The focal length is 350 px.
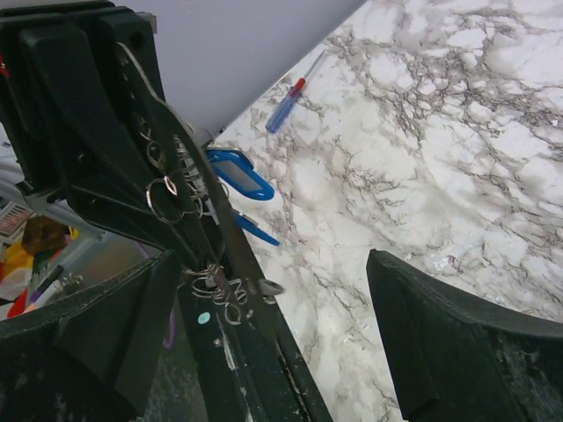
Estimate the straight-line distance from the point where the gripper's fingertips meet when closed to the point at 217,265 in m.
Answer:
0.045

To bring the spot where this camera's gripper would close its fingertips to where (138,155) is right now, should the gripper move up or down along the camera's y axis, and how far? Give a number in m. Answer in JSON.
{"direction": "up", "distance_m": 0.047}

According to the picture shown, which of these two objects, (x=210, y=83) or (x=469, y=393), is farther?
(x=210, y=83)

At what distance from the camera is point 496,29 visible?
48.9 centimetres

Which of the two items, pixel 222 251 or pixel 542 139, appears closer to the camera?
pixel 222 251

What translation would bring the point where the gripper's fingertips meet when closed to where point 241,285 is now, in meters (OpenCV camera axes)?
(-0.018, 0.020, 0.040)

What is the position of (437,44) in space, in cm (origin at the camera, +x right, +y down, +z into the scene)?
(24.1, -26.6, 53.7)

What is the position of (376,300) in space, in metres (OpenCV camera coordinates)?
(0.036, 0.034, 0.135)

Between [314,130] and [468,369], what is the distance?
1.828ft

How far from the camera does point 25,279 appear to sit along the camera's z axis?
204.2cm

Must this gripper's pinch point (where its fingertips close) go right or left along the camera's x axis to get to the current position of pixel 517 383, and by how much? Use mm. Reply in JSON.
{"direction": "right", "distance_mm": 44}

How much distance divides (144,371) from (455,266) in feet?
1.152

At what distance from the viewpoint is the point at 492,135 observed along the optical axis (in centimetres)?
42.0

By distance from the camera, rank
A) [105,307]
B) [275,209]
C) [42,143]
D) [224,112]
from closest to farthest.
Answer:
[105,307]
[42,143]
[275,209]
[224,112]

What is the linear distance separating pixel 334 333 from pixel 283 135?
0.367m

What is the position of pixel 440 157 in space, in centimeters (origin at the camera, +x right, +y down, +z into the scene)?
(20.2, -7.2, 44.5)

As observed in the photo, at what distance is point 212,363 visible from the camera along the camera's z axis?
0.485 meters

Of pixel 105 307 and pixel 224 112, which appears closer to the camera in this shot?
pixel 105 307

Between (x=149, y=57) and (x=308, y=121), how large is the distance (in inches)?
18.62

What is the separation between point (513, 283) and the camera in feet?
1.112

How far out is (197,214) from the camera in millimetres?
172

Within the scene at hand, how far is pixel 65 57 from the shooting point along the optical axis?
0.136m

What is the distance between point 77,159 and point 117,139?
32mm

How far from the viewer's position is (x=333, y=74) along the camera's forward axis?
63.9 centimetres

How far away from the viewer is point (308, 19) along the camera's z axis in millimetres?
727

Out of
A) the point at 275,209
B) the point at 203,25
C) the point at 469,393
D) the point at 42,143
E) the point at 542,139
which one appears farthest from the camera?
the point at 203,25
